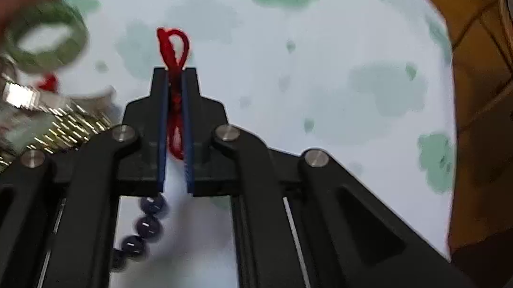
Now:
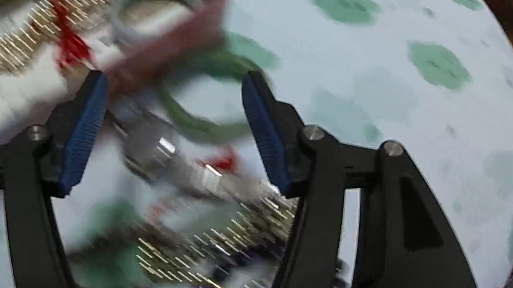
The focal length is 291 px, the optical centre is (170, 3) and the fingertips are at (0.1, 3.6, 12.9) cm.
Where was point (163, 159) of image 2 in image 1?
[5, 87]
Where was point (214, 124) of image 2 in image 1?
[34, 55]
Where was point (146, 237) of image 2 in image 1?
out of view
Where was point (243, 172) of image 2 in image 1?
[61, 91]
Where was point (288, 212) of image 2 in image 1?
[89, 119]
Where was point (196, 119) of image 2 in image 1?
[24, 54]
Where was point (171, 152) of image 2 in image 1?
[9, 81]
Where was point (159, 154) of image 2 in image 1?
[2, 84]
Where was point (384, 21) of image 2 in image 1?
out of view
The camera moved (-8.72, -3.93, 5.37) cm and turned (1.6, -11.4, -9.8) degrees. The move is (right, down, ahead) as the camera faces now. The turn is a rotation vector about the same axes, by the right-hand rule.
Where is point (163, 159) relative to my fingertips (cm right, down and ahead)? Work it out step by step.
Match in image 1: (5, 87)
Lens distortion: too large to triangulate
Depth by eye: about 14.7 cm
Right of the camera: about -0.3 cm
Down from the camera: about 8.8 cm
From the fingertips = (right, down, depth) - fingertips = (-0.3, 8.8, 14.7) - (0.1, 3.6, 12.9) = (-0.4, 5.2, 1.8) cm
Would closing now pinch that exact spot? no
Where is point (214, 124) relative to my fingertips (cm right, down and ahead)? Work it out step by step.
Match in image 1: (34, 55)
Lens distortion: too large to triangulate
Depth by eye: about 15.6 cm
Right of the camera: about 2.6 cm
Down from the camera: about 7.0 cm
From the fingertips = (right, down, depth) - fingertips = (2.6, 7.0, 15.6) - (0.1, 3.6, 12.9) = (2.5, 3.4, 2.7) cm
Would closing now pinch that exact spot? no
